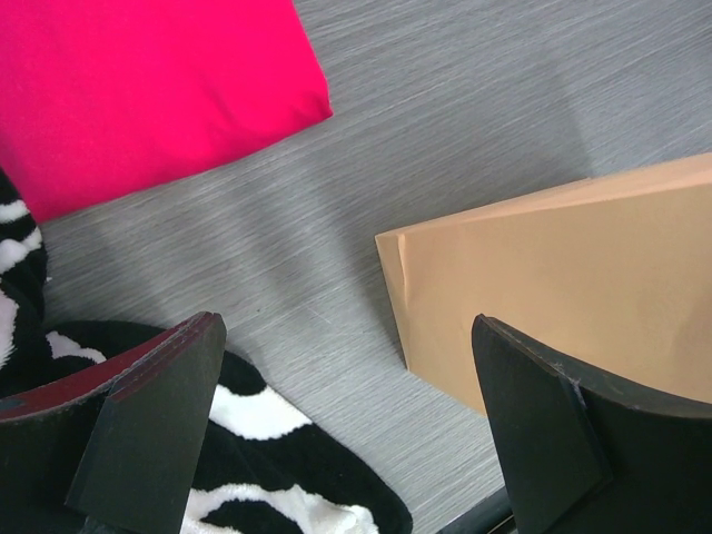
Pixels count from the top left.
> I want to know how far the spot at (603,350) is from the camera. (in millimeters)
Around 140mm.
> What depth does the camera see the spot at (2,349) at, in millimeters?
I'd estimate 185mm.
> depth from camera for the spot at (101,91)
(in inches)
That's 10.4in.
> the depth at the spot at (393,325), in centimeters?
The camera is 34.5cm from the spot at (393,325).
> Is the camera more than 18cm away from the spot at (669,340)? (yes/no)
No.
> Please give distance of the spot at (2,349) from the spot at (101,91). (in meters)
Estimated: 0.164m.
